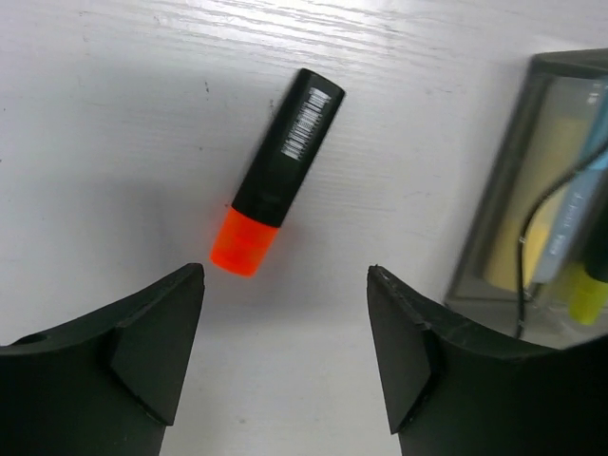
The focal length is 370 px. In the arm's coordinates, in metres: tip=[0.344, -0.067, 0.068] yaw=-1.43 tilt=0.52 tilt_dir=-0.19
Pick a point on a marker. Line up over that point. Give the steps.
Marker: at (298, 128)
Spot straight below the gripper: (271, 233)
Gap right in the image: about 0.013 m
Gap up in the image: about 0.052 m
Image right, in the arm's axes = (cos(yaw), sin(yaw)) = (cos(-1.43), sin(-1.43)) = (0.140, -0.990)
Image up, in the arm's axes = (-sin(yaw), cos(yaw)) = (0.990, 0.140)
Move = gap right * image right + gap up * image up = 0.013 * (0.140, -0.990) + 0.052 * (0.990, 0.140) = (0.053, -0.006) m
Target = tip + move = (0.344, -0.067) + (0.053, -0.006) = (0.397, -0.073) m
Length of the move = sqrt(0.053^2 + (-0.006)^2) = 0.053 m
Lined up already (within 0.02 m)? 0.053 >= 0.02, so no
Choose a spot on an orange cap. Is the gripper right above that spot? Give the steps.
Orange cap: at (243, 241)
Spot straight below the gripper: (271, 233)
Gap right in the image: about -0.015 m
Gap up in the image: about -0.003 m
Image right, in the arm's axes = (cos(yaw), sin(yaw)) = (cos(-1.43), sin(-1.43)) = (0.140, -0.990)
Image up, in the arm's axes = (-sin(yaw), cos(yaw)) = (0.990, 0.140)
Move = gap right * image right + gap up * image up = -0.015 * (0.140, -0.990) + (-0.003) * (0.990, 0.140) = (-0.005, 0.014) m
Target = tip + move = (0.344, -0.067) + (-0.005, 0.014) = (0.339, -0.053) m
Length of the move = sqrt((-0.005)^2 + 0.014^2) = 0.015 m
Lined up (within 0.02 m)? 0.015 < 0.02, so yes
